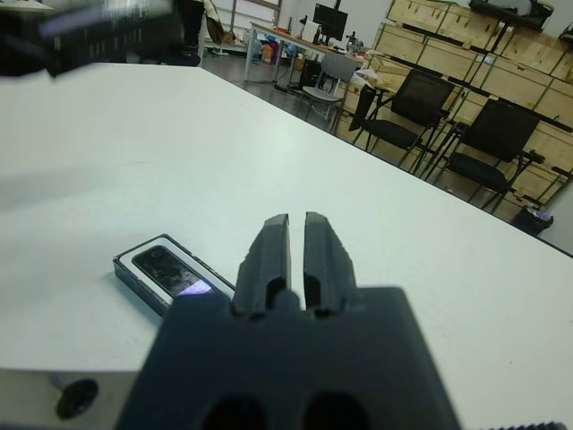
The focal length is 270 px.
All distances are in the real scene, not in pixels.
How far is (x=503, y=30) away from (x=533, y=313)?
301.5 centimetres

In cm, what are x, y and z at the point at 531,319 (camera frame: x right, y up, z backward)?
(30.2, -11.5, -33.5)

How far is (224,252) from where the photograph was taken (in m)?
0.282

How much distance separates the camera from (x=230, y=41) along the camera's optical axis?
4.840m

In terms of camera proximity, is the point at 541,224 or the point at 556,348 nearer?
the point at 556,348

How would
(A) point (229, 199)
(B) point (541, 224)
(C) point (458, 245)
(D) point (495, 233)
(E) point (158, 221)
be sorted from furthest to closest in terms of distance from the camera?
(B) point (541, 224) > (D) point (495, 233) > (C) point (458, 245) > (A) point (229, 199) > (E) point (158, 221)

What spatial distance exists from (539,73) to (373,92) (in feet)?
4.208

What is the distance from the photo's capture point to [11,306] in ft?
0.608

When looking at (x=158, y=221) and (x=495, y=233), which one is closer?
(x=158, y=221)

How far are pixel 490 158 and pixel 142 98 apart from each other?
106.77 inches

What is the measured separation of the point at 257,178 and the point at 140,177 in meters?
0.160

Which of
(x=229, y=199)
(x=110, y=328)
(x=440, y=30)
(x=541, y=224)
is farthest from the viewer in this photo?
(x=440, y=30)

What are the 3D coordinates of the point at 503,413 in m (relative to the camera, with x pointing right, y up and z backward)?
(0.181, -0.160, -0.225)

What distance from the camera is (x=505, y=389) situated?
24.5 centimetres

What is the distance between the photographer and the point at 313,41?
3.872 m

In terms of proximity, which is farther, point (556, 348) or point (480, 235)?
point (480, 235)

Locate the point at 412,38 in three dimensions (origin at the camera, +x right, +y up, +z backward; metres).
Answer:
(1.175, 1.927, -2.655)

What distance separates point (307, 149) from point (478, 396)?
482 millimetres

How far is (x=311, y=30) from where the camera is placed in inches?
154.29

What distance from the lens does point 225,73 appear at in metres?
4.014

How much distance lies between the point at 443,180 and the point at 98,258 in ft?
9.407

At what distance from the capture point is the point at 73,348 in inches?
6.98

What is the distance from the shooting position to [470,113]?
2.407m
